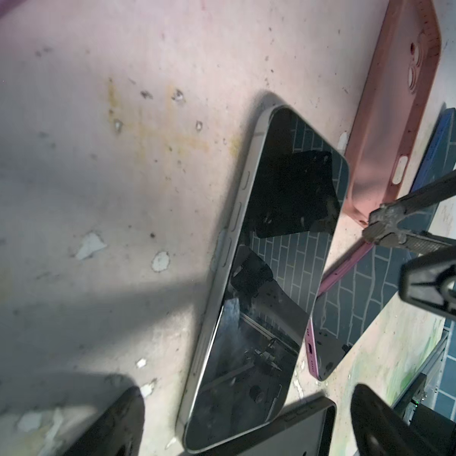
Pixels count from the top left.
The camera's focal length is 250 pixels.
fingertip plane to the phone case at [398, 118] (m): 0.16
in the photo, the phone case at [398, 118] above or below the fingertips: above
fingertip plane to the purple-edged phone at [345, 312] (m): 0.09
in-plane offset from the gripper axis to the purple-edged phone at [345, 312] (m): 0.08 to the right; 0.04 down
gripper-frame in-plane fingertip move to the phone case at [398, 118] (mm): 122 to the right; 84 up
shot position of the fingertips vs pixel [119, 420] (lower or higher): higher
